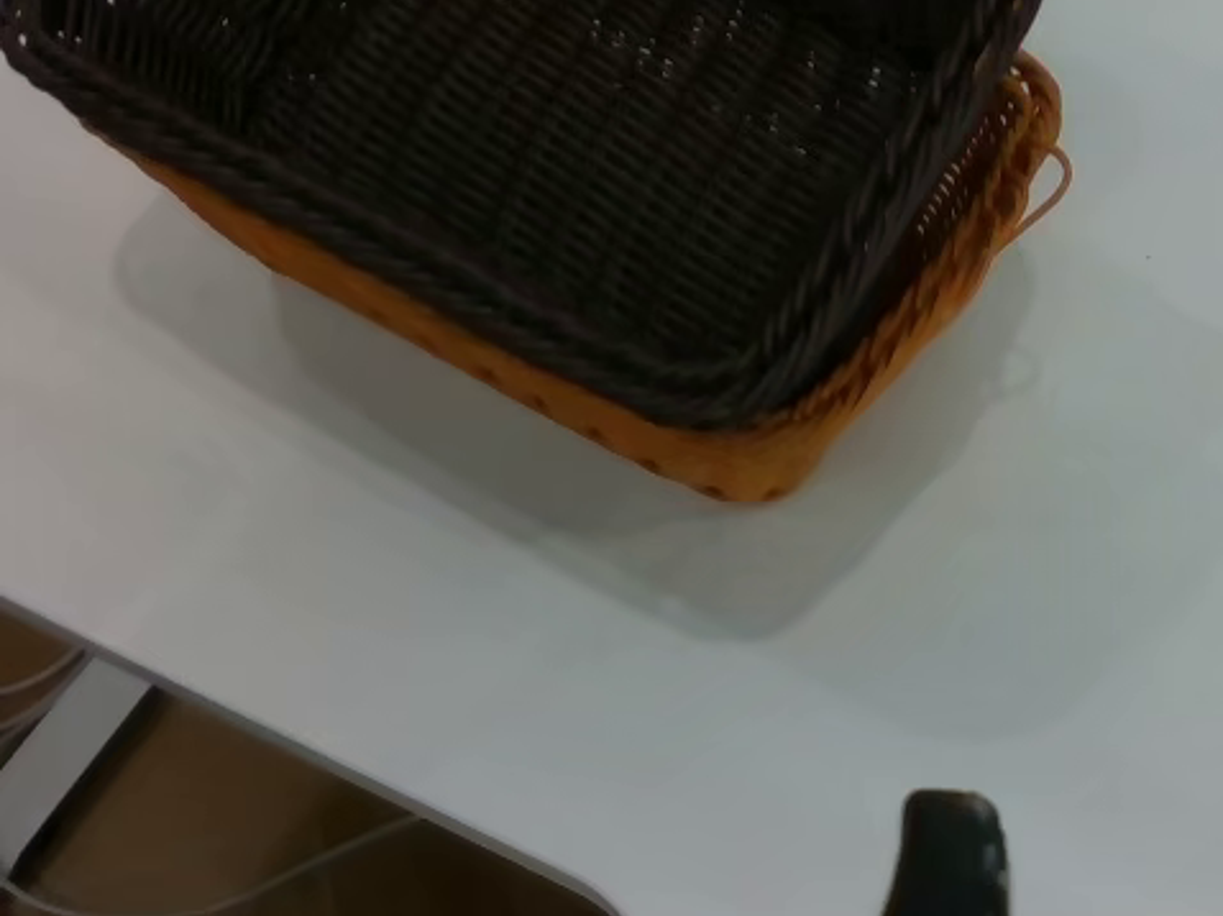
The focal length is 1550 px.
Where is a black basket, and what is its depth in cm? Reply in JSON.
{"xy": [633, 103], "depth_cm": 55.6}
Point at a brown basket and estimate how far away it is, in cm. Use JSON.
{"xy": [976, 216], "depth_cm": 49.4}
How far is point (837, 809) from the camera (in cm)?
49.3
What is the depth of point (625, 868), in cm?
48.4
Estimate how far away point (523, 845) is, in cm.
48.8
